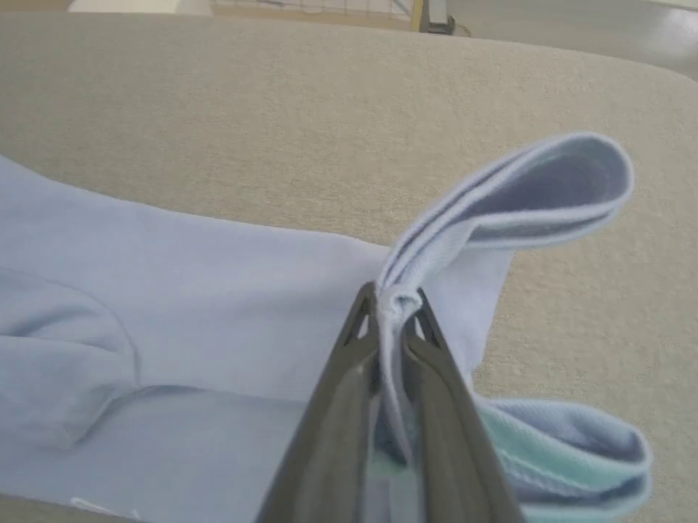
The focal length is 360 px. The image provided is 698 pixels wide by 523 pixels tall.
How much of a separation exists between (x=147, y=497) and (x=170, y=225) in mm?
147

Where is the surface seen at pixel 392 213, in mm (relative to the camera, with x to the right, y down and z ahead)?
(31, -33, 249)

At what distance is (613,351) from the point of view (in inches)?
8.43

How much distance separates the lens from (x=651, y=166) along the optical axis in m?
0.275

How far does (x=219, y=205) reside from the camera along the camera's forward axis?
253mm

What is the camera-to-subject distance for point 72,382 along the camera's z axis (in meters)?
0.179

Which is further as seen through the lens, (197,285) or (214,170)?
(214,170)

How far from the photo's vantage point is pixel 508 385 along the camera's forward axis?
0.206m

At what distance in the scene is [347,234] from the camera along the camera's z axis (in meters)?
0.241

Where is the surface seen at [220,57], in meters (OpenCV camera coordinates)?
(-0.113, -0.180, 0.322)

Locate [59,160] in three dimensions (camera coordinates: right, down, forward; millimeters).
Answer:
(-212, -75, 273)

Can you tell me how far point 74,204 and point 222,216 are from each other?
0.090 meters

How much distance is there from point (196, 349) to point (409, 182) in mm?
174

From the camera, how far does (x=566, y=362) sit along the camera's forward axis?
212 mm

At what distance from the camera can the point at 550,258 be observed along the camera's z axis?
0.238 m

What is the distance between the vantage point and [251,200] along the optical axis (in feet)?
0.836

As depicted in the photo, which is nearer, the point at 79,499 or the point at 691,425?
the point at 79,499

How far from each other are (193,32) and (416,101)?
0.732ft

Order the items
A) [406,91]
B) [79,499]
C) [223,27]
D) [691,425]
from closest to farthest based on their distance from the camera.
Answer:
[79,499] < [691,425] < [406,91] < [223,27]

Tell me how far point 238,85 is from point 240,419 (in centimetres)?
26.1

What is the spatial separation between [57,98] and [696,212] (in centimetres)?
52.8

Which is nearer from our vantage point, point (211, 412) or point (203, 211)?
point (211, 412)

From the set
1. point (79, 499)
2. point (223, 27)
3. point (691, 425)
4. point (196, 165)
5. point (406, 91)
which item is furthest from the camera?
point (223, 27)
